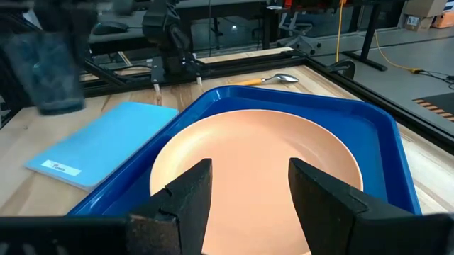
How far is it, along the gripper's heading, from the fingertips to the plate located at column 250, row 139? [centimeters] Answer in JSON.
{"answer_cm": 24.7}
